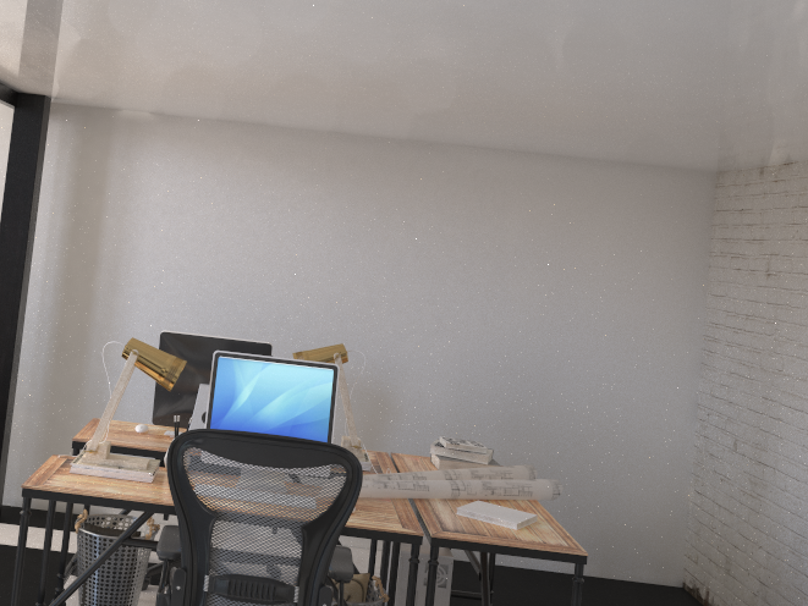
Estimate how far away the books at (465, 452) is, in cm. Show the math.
Edges: (431, 447), (492, 453)
Physical span ≈ 27.9 cm
Apparent span = √((492 - 431)² + (453 - 447)²) = 61 px
Focal length ≈ 1080 px
Depth = focal length × physical span / apparent span = 1080 × 27.9 / 61 = 494.0 cm
